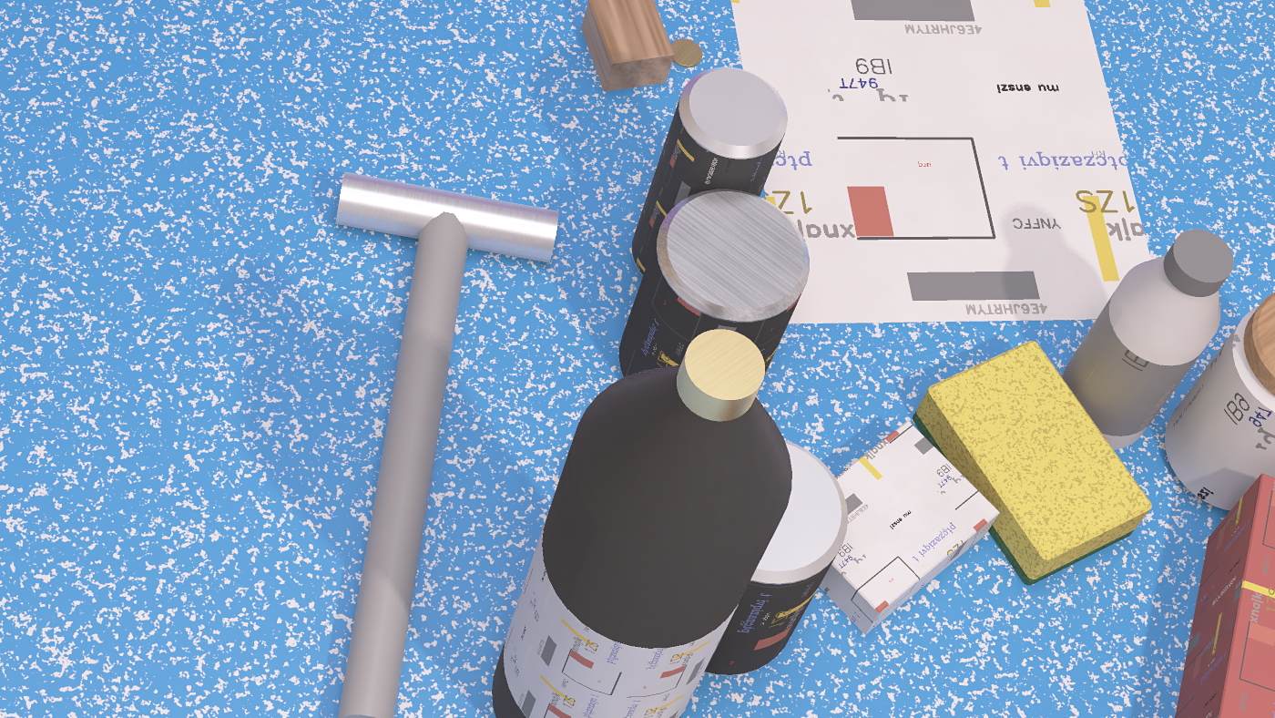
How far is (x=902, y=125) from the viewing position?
1410 mm

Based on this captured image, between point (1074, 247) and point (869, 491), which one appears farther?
point (1074, 247)

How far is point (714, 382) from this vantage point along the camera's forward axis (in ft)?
3.07

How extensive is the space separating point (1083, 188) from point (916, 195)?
0.10 meters

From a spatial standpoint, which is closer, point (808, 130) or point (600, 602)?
point (600, 602)

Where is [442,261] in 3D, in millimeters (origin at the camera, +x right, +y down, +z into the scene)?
(-97, -48, 1281)

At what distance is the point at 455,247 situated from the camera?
1.29m

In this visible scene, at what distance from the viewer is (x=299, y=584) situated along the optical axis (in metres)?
1.21

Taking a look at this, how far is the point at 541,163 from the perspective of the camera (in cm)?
135.4

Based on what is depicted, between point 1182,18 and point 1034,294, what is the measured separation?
226 millimetres

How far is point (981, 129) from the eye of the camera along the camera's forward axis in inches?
55.86

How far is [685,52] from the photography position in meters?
1.41

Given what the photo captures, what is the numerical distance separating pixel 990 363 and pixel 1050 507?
0.273 feet

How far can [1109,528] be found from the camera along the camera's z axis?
1268mm

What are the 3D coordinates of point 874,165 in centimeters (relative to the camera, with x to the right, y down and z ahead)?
(12.8, -10.5, 139.3)

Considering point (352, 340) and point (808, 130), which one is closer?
point (352, 340)

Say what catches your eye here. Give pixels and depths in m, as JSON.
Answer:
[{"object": "coin", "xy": [686, 53], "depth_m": 1.406}, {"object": "bottle", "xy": [1149, 335], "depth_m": 1.240}]

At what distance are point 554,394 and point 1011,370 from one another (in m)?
0.23
